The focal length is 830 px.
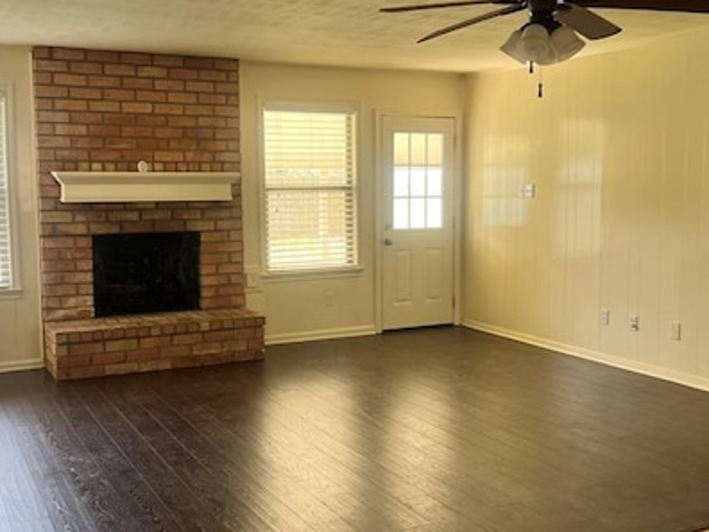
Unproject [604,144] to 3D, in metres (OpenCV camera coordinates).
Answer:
(1.85, -0.90, 6.11)

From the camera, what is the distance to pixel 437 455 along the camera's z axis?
4.12 meters

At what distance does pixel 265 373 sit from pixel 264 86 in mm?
2385

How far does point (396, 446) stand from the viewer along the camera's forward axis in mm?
4262

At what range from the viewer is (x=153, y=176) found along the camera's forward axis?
6139 mm

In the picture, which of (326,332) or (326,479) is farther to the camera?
(326,332)

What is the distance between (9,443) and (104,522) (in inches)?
51.4

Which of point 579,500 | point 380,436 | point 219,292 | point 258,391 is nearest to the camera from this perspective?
point 579,500

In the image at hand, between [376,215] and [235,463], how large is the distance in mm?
3691

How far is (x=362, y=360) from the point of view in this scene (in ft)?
20.8

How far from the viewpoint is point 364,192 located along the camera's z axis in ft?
23.9

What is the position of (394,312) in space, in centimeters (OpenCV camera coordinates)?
(37, 42, 755)

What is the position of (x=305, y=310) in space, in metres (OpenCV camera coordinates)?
(-0.42, 0.39, 7.15)

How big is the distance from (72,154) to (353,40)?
2230 millimetres

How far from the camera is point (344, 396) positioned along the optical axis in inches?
208

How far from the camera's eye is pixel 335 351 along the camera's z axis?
21.9 ft

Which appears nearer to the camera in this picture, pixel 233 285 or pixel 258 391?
pixel 258 391

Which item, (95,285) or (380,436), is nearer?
(380,436)

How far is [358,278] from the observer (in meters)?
7.36

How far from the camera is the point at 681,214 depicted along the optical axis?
5503 millimetres

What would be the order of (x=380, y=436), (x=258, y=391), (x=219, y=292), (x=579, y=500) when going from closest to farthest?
(x=579, y=500), (x=380, y=436), (x=258, y=391), (x=219, y=292)

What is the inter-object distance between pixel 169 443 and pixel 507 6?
8.97ft

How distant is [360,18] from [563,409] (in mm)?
2606
